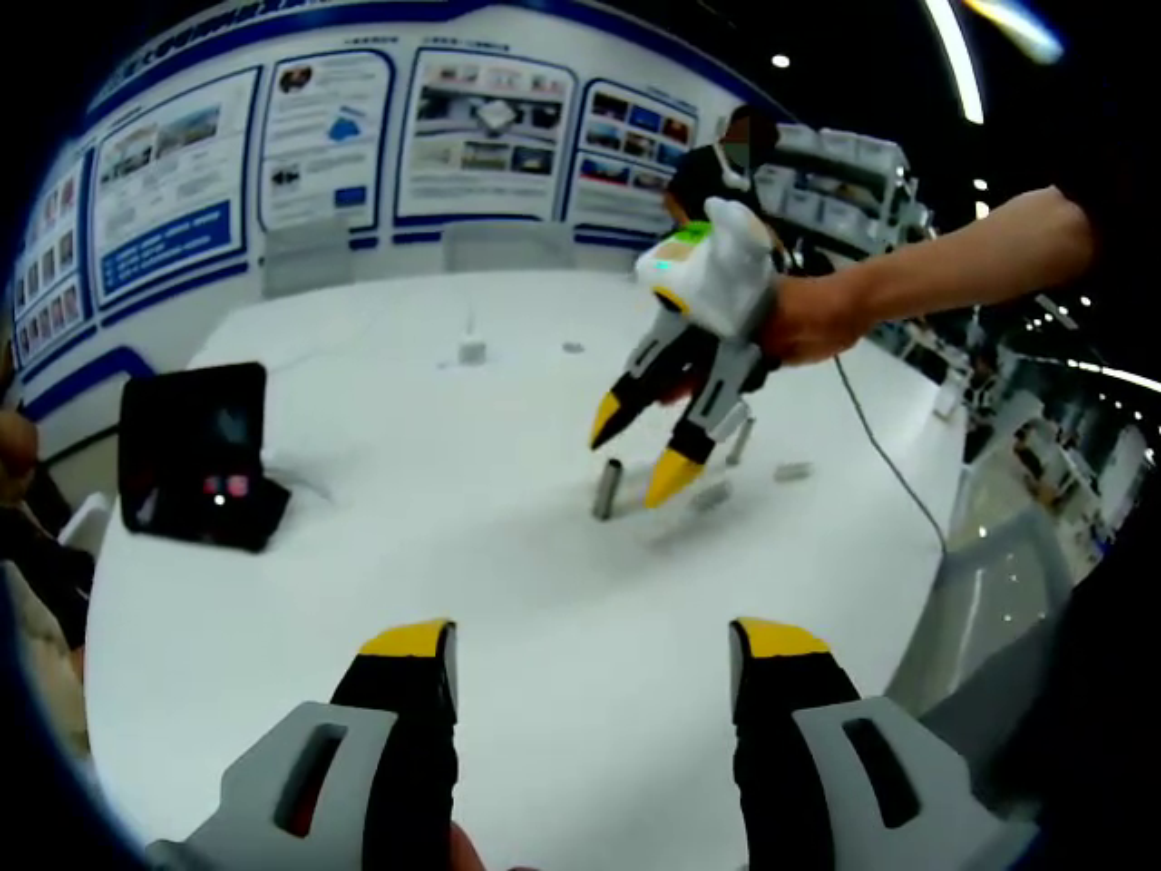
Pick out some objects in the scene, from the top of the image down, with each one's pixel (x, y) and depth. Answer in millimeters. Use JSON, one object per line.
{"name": "wall poster", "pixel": [630, 144], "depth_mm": 1939}
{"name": "white storage bin", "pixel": [773, 184], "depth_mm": 2105}
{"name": "small white box", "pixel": [802, 207], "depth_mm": 2008}
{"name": "white storage bin", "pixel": [839, 218], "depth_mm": 1810}
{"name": "gray chair", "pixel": [467, 245], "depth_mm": 955}
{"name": "gray chair", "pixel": [316, 254], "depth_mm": 1287}
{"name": "gray metal cylinder", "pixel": [612, 474], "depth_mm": 289}

